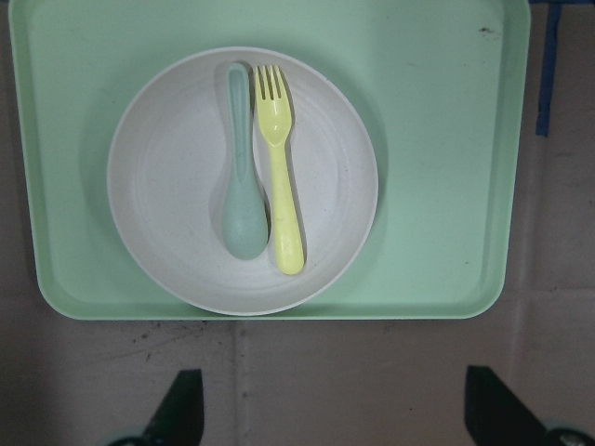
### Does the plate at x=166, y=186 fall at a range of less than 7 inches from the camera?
nope

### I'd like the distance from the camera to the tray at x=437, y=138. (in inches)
The tray at x=437, y=138 sits about 13.3 inches away.

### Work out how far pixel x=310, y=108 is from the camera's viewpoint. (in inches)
That's 12.9 inches.

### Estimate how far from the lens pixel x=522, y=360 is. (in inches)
14.9 inches.

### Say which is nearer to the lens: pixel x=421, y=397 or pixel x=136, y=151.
Should be pixel x=136, y=151.

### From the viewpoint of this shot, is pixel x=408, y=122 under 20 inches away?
yep

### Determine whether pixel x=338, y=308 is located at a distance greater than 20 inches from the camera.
nope

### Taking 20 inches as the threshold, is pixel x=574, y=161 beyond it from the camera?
nope

